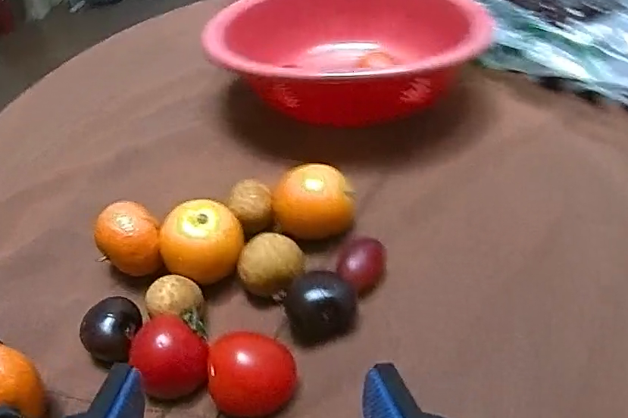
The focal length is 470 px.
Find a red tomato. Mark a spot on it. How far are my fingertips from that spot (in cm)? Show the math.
Where the fingertips would meet: pixel (254, 383), depth ≈ 12.9 cm
Red tomato: pixel (250, 379), depth ≈ 15.5 cm
Ahead = object depth − fingertip depth = 15.5 − 12.9 = 2.6 cm
Right of the fingertips ≈ -0.1 cm
Down from the fingertips ≈ 0.6 cm
Distance = √(ahead² + right² + down²) = √(2.6² + (-0.1)² + 0.6²) = 2.7 cm
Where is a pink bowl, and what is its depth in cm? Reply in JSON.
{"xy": [347, 48], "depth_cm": 34.6}
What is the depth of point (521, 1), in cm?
30.3
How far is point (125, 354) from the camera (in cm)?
18.7
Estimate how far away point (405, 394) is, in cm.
10.0
